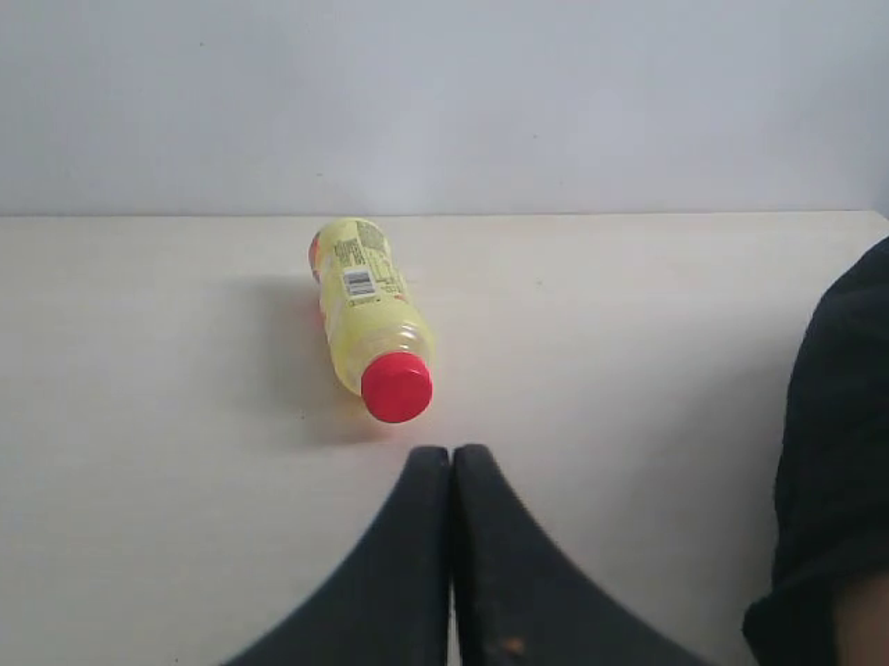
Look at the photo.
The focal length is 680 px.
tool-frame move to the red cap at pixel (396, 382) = 24 millimeters to the left, 95 millimeters down, 234 millimeters forward.
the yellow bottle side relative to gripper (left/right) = Left.
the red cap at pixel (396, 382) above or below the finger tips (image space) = Above.
